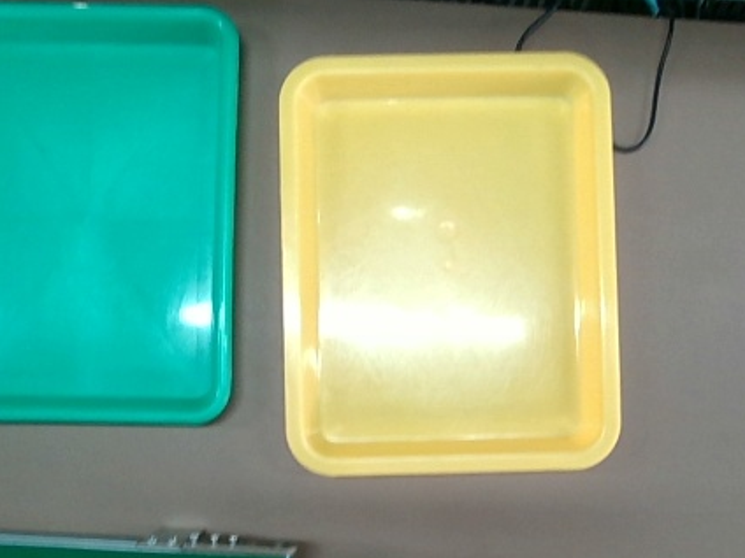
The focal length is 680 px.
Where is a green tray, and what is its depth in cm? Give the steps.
Location: (74, 281)
Opposite edges: (72, 420), (81, 4)
Span in pixels = sqrt((81 - 72)^2 + (420 - 4)^2) = 416 px
True span: about 33.5 cm
Depth = focal length * true span / span in pixels = 680 * 33.5 / 416 = 54.8 cm
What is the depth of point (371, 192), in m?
0.56
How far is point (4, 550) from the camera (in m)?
0.49
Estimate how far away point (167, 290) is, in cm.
56.0
